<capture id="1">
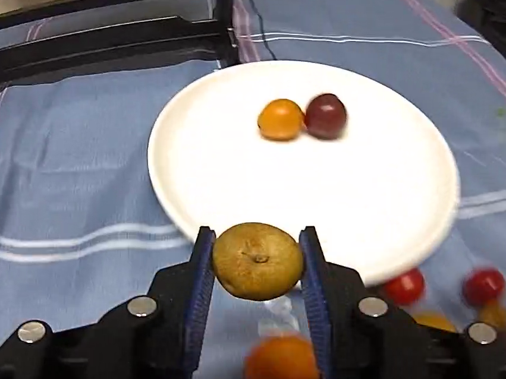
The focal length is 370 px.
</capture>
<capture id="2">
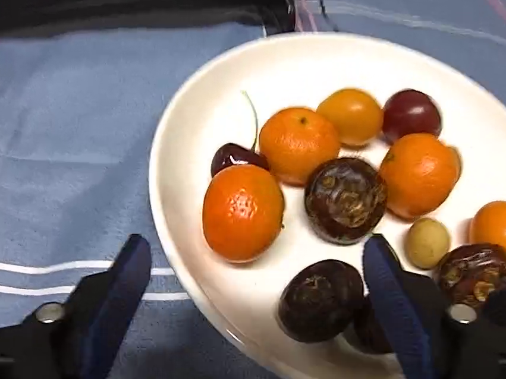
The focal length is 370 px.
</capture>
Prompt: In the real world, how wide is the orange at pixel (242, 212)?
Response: ~3.4 centimetres

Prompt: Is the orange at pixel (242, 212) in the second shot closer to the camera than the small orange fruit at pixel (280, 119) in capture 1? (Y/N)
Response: Y

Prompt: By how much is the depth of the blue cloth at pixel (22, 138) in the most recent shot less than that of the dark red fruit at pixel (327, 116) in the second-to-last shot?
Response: 9.8 centimetres

